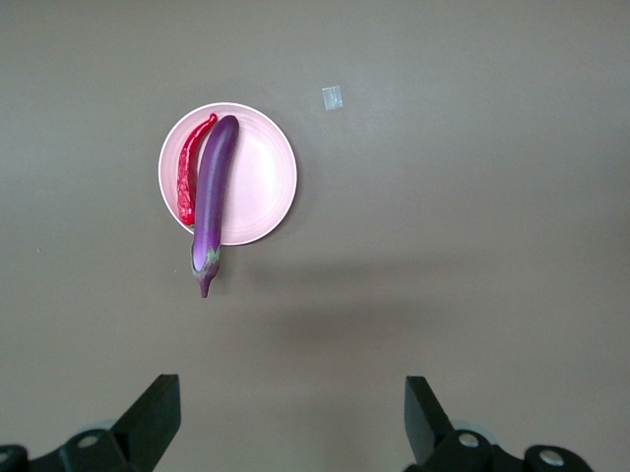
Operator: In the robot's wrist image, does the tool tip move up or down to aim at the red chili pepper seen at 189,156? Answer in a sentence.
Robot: In this camera frame, the fingers aim at the red chili pepper seen at 189,156 once they move up.
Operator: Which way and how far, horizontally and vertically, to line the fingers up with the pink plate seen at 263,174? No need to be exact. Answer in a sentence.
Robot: To aim the arm at the pink plate seen at 263,174, jog it 3 inches to the left and 5 inches up.
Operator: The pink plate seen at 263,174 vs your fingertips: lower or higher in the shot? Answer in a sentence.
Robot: In the shot, the pink plate seen at 263,174 appears higher than the fingertips.
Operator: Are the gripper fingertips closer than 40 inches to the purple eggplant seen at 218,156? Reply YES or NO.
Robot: YES.
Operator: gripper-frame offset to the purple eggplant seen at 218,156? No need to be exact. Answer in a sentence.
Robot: The hand-frame displacement from the fingertips to the purple eggplant seen at 218,156 is 5 inches to the left, 6 inches up and 14 inches forward.
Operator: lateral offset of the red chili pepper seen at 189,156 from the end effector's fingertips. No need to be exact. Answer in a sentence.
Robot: Centering the tool tip on the red chili pepper seen at 189,156 calls for a sideways translation of 7 inches to the left.
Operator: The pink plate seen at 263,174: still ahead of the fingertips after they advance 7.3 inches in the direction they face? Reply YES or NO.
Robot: YES.
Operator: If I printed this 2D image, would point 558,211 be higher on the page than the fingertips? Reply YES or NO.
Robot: YES.
